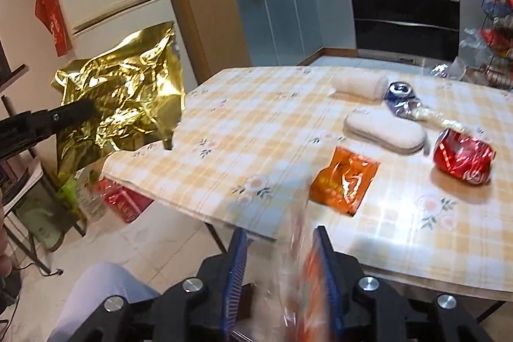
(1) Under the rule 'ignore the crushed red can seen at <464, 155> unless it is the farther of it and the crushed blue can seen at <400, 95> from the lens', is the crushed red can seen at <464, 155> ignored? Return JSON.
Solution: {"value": "yes"}
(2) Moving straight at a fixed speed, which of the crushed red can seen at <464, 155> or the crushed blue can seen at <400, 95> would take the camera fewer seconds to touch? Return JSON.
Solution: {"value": "the crushed red can"}
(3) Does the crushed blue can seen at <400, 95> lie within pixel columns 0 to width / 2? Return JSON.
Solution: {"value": "no"}
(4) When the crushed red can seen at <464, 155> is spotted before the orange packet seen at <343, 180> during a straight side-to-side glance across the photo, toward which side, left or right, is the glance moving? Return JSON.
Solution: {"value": "left"}
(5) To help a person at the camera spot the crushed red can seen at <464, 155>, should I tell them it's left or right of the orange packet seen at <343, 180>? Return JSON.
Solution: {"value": "right"}
